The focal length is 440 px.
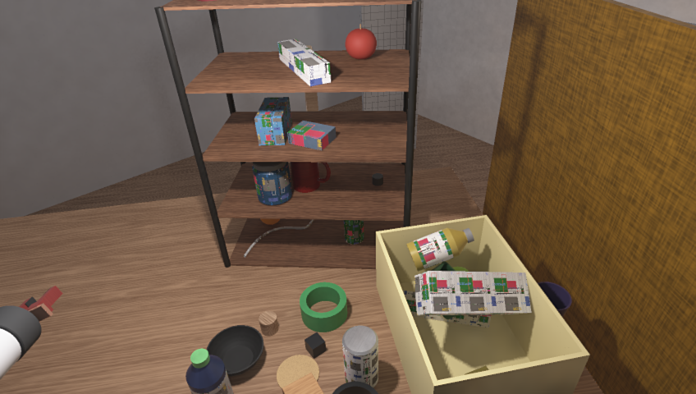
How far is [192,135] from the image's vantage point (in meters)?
0.938

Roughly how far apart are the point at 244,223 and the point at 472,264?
2.123ft

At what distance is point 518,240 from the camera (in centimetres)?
142.0

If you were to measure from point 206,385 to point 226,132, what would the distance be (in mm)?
581

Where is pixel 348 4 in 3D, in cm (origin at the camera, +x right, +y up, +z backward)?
(0.1, 33.5, -77.2)

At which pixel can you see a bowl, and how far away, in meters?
(237, 348), 0.944 meters

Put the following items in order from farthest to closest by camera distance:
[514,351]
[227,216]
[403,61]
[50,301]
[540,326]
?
[227,216]
[403,61]
[514,351]
[540,326]
[50,301]

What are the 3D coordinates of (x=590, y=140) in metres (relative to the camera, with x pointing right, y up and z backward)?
(0.554, 0.128, -1.014)

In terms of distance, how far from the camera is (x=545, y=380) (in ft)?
2.391

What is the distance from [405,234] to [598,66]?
21.78 inches

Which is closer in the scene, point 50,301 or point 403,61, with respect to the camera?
point 50,301

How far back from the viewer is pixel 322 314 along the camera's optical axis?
3.129 ft

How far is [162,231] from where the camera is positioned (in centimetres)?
129.1

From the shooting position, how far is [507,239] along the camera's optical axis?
1495 mm

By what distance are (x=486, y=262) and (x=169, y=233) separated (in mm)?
876

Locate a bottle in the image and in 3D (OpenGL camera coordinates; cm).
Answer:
(208, 374), at (-24.2, -30.7, -76.8)

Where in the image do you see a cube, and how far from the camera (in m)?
(315,345), 0.911 m

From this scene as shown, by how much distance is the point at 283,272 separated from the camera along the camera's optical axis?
3.712ft

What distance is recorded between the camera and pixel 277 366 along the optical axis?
909 mm

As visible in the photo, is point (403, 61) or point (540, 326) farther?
point (403, 61)
